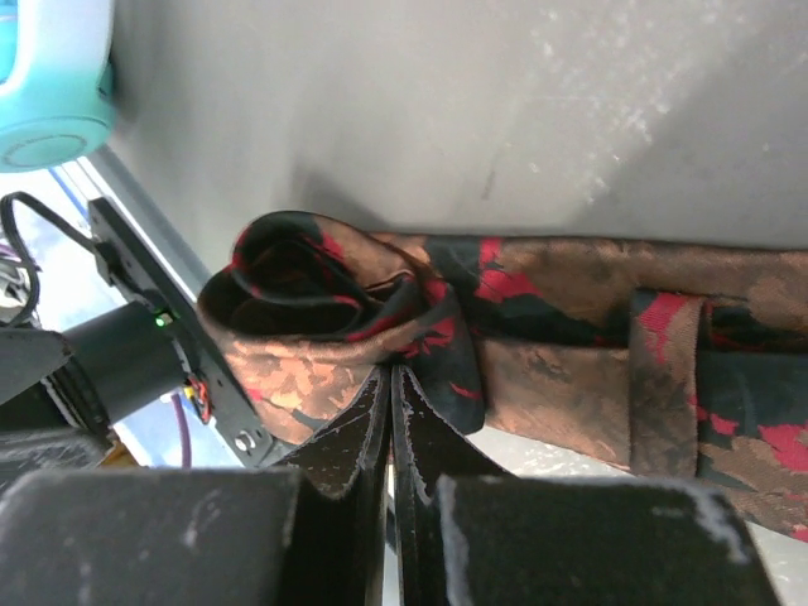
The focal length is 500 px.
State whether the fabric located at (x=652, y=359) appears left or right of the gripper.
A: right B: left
A: right
